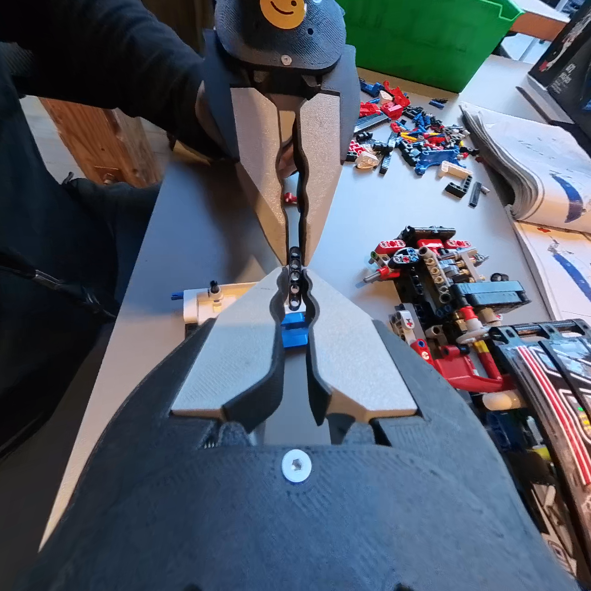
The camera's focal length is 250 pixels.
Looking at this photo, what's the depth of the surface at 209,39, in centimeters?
13.7 cm
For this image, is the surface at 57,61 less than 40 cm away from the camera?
Yes
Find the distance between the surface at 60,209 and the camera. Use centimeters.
22.1 cm
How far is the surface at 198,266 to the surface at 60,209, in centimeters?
14.7 cm
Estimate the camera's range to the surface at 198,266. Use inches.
7.6 in
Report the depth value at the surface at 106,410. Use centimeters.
14.0 cm
